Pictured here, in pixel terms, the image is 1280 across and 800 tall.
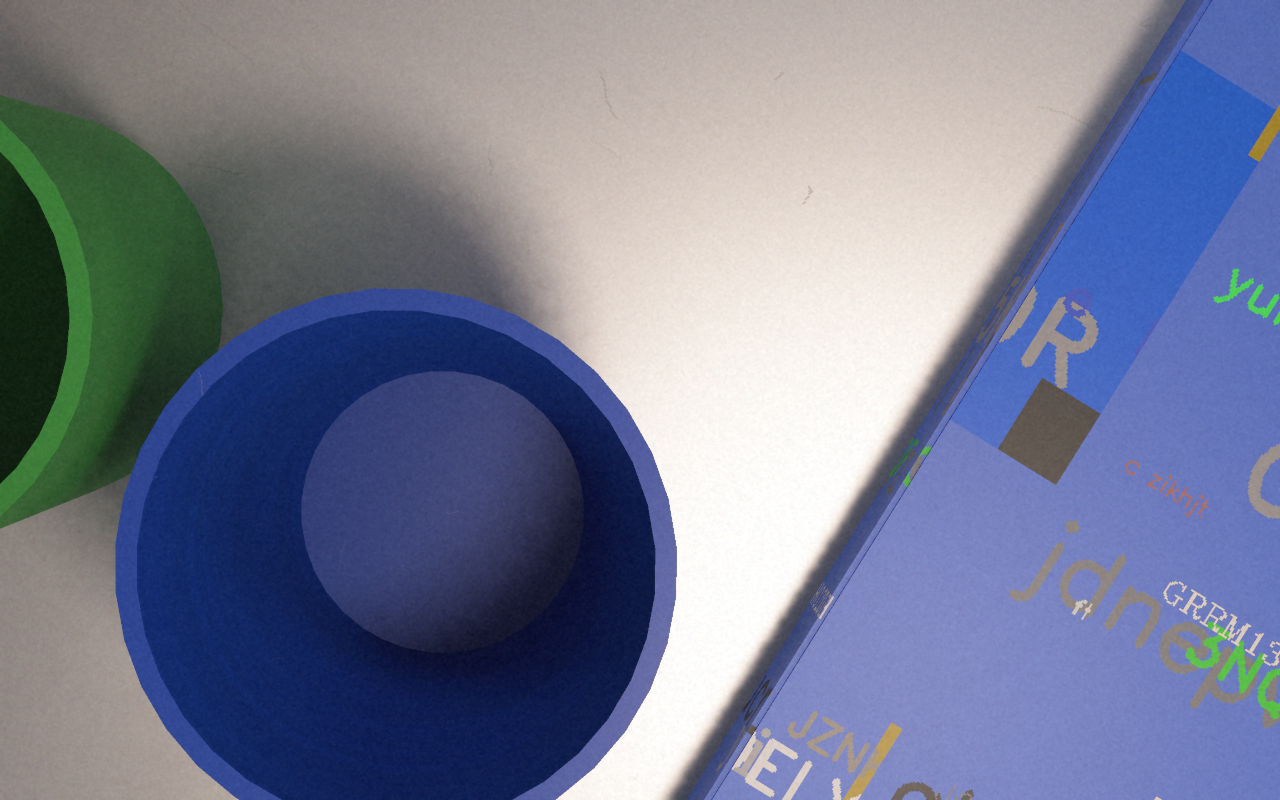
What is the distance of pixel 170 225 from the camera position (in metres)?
0.394

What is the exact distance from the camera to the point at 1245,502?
1.340ft

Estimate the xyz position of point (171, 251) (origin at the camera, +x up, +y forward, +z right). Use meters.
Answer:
(0.023, 0.387, -0.073)

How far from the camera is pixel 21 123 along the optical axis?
0.336 meters

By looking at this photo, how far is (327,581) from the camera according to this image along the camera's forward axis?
426 millimetres

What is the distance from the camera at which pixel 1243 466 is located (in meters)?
0.408

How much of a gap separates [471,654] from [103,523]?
0.068 meters

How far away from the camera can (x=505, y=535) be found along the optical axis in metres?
0.425

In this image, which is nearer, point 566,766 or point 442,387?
point 566,766

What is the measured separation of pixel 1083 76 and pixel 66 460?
7.42 inches

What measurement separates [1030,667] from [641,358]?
8.4cm

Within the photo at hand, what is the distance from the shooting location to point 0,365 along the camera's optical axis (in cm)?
42.4

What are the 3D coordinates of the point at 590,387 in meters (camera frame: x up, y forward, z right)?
(0.002, 0.341, -0.007)

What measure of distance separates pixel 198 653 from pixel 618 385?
9.9 cm

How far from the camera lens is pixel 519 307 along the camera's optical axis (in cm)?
42.7

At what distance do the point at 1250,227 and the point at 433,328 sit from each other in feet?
0.457

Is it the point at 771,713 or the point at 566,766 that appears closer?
the point at 566,766

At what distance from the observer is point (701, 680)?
16.95 inches

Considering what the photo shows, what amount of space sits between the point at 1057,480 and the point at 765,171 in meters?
0.073

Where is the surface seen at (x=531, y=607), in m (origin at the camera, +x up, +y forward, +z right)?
(-0.036, 0.426, -0.019)
